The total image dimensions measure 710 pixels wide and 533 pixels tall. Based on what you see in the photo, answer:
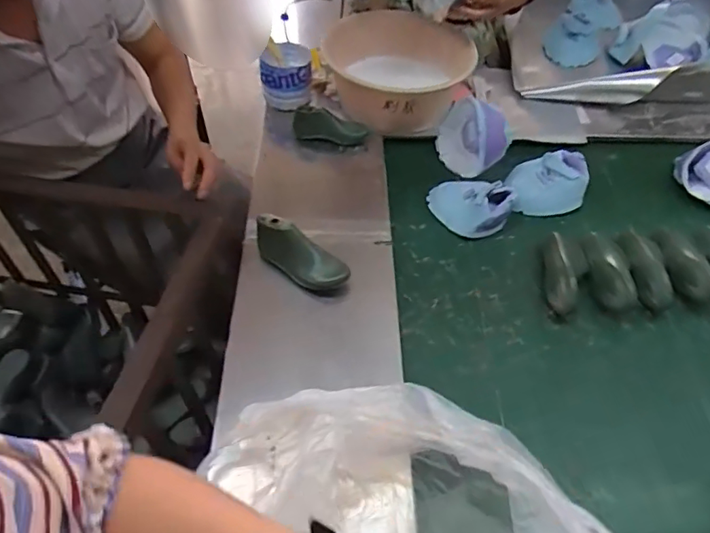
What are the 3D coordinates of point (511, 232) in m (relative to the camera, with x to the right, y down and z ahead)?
(0.284, -0.062, 0.940)

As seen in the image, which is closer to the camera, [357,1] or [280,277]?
[280,277]

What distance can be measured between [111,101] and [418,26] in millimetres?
664

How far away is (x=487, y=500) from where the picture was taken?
639 millimetres

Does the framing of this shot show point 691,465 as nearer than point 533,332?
Yes

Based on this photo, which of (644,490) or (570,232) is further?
(570,232)

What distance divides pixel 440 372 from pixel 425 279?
6.69 inches

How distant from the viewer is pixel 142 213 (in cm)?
102.0

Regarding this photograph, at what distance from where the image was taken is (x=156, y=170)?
1039mm

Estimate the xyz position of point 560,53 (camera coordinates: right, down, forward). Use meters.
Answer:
(0.494, -0.512, 1.247)

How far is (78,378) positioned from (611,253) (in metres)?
1.036

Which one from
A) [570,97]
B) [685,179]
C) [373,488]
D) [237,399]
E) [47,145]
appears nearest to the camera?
[373,488]

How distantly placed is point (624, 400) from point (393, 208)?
0.500 metres

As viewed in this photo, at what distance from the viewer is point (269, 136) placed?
1076mm

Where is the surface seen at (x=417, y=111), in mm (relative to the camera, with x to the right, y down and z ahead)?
(124, -303, 1036)

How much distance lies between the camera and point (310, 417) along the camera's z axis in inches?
24.18

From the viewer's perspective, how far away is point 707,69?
1111 millimetres

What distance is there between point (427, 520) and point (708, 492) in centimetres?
36.4

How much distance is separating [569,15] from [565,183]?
1.691 feet

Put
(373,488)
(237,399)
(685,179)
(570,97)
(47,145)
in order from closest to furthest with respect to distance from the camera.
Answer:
(373,488)
(237,399)
(47,145)
(685,179)
(570,97)

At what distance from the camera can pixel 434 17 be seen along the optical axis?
1041mm

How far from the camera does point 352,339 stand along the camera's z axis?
0.786 metres

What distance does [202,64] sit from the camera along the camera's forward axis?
7.473 feet
